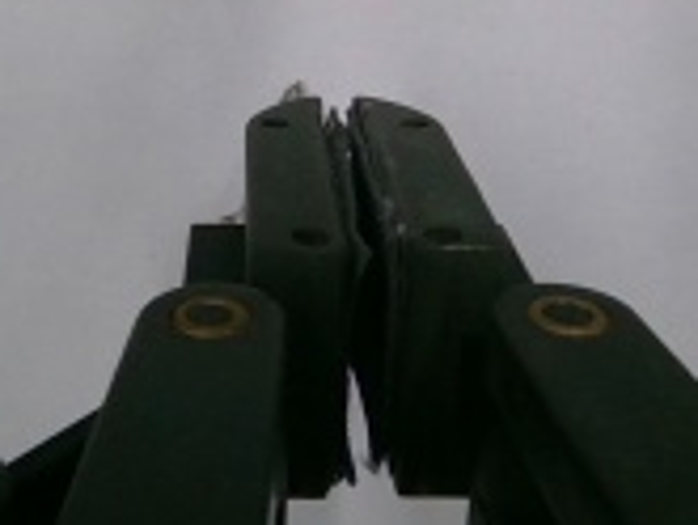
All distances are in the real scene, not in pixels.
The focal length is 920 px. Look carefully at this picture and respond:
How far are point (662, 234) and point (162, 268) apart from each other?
0.070 metres

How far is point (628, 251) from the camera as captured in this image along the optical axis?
13.1 centimetres

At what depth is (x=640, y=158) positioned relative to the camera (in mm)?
134

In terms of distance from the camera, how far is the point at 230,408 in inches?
2.48

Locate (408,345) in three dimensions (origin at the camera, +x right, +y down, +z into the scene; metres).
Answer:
(0.005, 0.007, 0.082)

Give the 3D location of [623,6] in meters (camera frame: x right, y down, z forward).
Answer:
(0.041, -0.039, 0.138)

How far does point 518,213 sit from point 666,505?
0.079m

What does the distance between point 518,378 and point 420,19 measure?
0.081 metres

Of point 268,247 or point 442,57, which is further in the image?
point 442,57

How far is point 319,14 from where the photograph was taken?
137mm

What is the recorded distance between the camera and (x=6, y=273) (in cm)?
13.0

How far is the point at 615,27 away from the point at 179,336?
94mm

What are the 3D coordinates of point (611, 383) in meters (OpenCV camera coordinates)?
(0.018, 0.008, 0.067)

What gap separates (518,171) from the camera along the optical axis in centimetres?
13.3

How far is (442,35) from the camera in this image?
0.137 m

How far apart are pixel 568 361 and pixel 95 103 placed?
0.090 m

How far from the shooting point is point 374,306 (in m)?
0.090

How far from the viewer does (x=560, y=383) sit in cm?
6.7

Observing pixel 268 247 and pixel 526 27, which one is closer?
pixel 268 247

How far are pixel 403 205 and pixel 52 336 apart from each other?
65 mm
